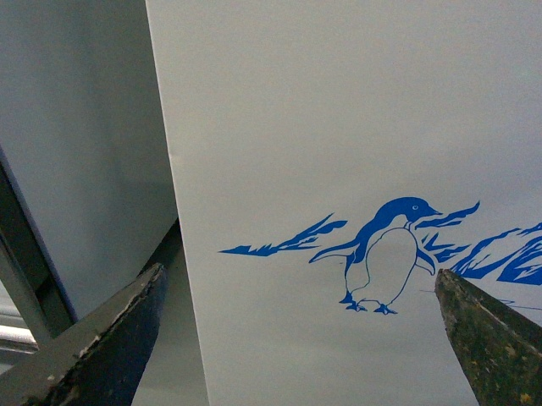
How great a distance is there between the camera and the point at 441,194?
248 millimetres

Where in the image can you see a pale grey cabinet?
[75, 152]

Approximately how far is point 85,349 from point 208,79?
196 mm

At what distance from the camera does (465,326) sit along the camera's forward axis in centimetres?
8.6

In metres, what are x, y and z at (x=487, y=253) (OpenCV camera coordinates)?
(0.175, 0.037, 0.272)

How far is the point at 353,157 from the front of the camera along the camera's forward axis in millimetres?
241

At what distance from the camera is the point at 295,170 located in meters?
0.254

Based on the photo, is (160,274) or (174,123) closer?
(160,274)

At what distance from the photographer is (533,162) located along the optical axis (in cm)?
22.6

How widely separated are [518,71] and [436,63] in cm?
4.7

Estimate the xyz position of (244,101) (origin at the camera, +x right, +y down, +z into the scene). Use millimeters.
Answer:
(-18, -73, 230)

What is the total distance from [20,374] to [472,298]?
98 mm

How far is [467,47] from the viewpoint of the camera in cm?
19.5

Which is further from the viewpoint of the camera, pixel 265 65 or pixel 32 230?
pixel 32 230

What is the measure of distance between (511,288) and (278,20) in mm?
284

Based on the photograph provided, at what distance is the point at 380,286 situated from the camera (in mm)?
306

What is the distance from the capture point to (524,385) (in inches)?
2.71

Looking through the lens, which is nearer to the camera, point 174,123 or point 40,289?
point 174,123
